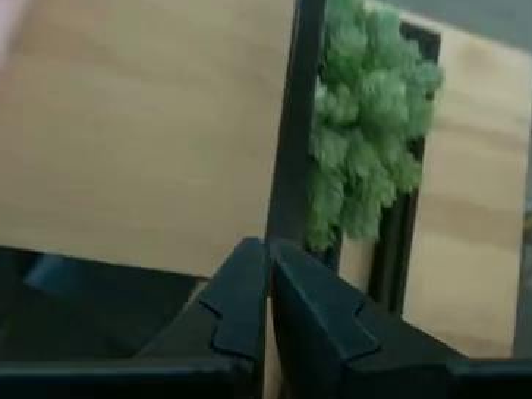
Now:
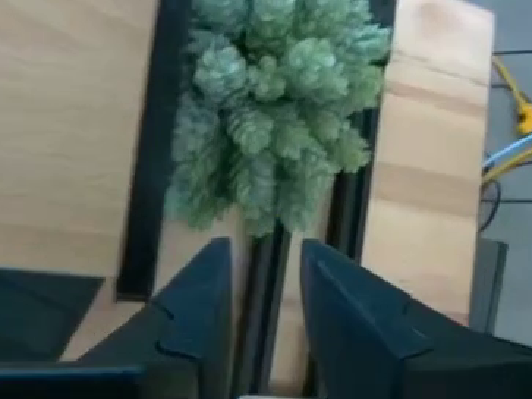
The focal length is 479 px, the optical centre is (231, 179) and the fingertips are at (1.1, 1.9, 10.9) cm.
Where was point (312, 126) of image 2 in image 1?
[378, 148]
